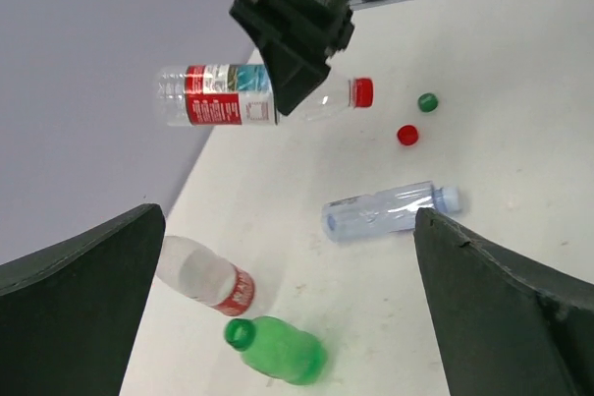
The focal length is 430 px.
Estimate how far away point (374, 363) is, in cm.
49.8
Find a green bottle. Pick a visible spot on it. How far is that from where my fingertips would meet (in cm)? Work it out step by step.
Where the fingertips would meet: pixel (287, 214), depth: about 14.9 cm
Green bottle: pixel (282, 352), depth: about 44.5 cm
Forward = object depth - fingertip depth = 44.5 - 14.9 = 29.6 cm
Right of the fingertips: about -1.6 cm
Down from the fingertips: about 17.8 cm
Straight-line distance = sqrt(forward^2 + right^2 + down^2) = sqrt(29.6^2 + (-1.6)^2 + 17.8^2) = 34.6 cm
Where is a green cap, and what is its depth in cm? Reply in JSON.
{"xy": [239, 333], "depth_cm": 42.7}
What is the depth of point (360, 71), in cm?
78.2
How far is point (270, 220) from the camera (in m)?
0.696
